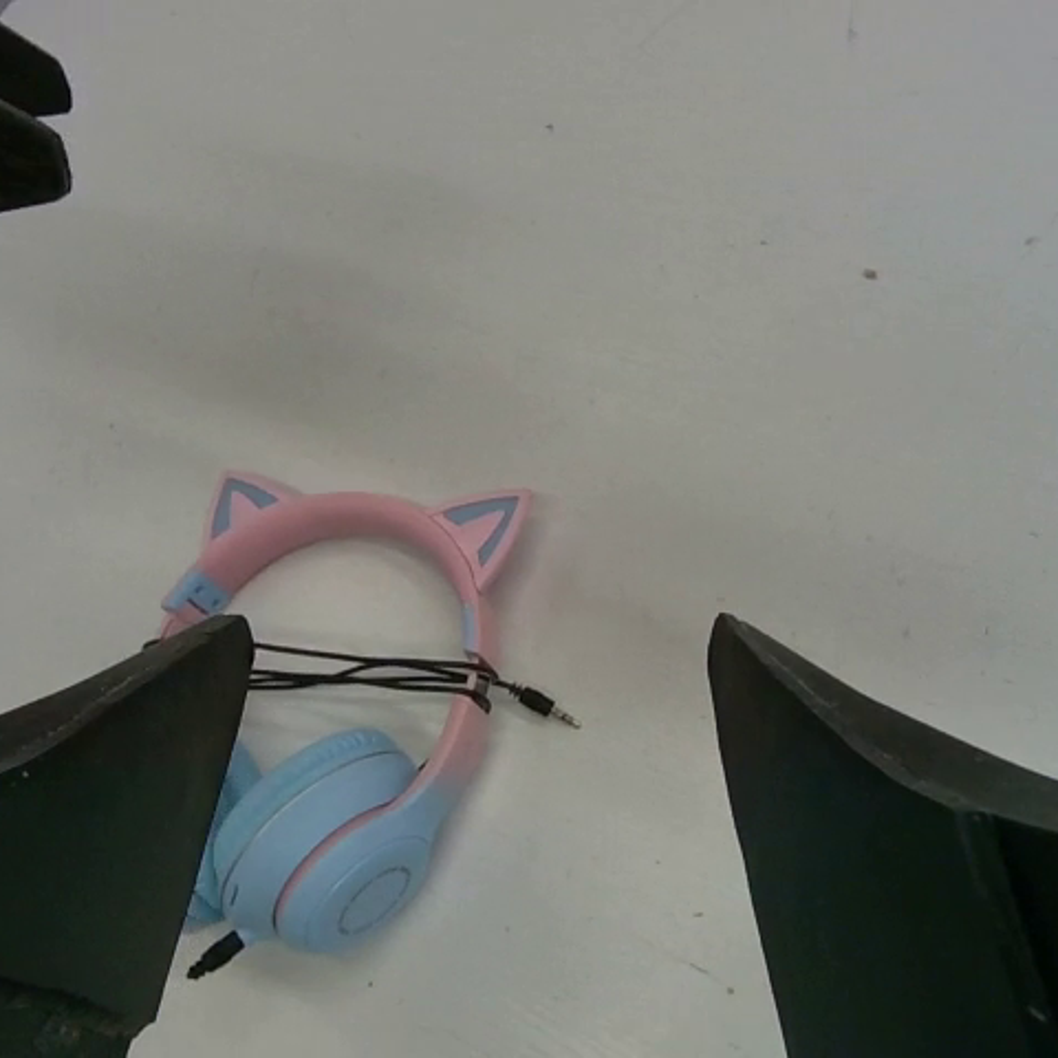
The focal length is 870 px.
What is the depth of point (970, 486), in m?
0.373
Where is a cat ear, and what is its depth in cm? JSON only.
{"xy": [486, 523], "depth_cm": 40.6}
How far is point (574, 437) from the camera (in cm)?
42.8
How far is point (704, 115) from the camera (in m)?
0.479
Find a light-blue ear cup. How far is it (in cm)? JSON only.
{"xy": [349, 772], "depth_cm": 33.0}
